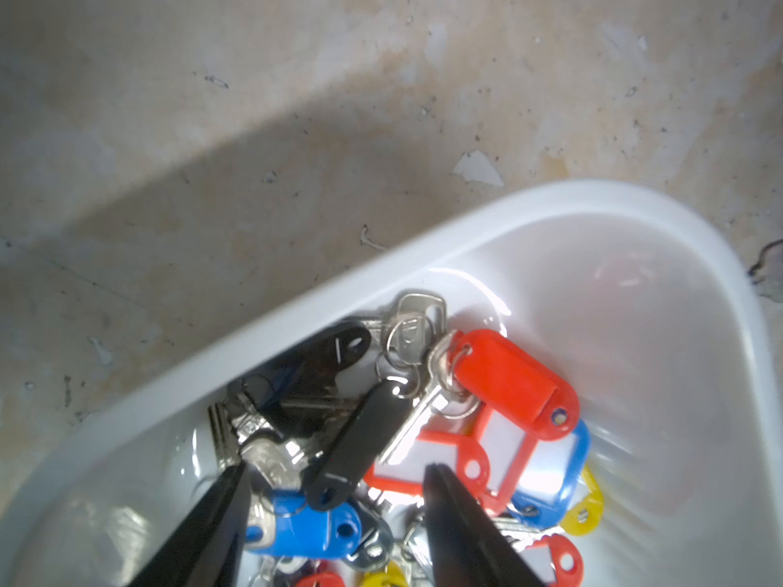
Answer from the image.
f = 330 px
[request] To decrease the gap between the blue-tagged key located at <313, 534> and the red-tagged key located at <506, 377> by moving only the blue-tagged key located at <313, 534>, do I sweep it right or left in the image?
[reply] right
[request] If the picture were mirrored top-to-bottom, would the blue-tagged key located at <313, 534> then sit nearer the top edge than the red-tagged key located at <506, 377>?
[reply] yes
